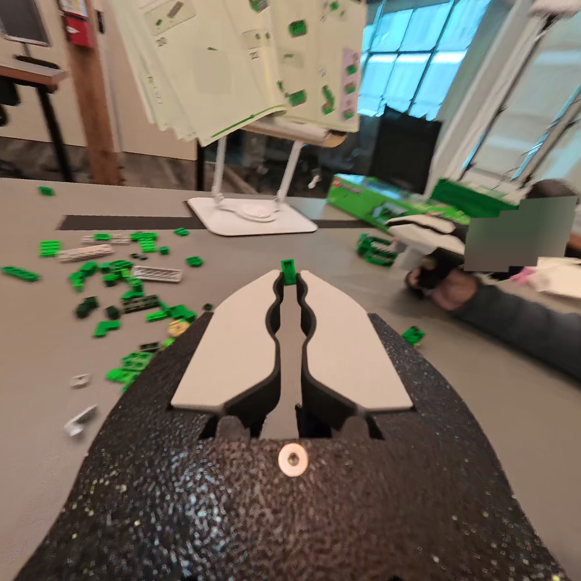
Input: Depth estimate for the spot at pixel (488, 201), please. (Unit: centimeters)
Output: Around 61.4 cm.
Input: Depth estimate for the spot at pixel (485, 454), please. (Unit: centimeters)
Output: Around 5.4 cm.
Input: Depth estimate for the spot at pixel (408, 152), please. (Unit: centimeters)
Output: Around 139.9 cm.
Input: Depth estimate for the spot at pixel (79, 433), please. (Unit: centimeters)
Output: Around 14.7 cm.
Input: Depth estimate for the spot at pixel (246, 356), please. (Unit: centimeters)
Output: Around 7.7 cm.
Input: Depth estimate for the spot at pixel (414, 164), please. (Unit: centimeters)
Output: Around 143.8 cm.
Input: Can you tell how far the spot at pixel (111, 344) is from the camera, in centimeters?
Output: Around 20.0 cm.
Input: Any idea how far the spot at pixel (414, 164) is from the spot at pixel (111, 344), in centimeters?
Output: Around 170.9 cm.
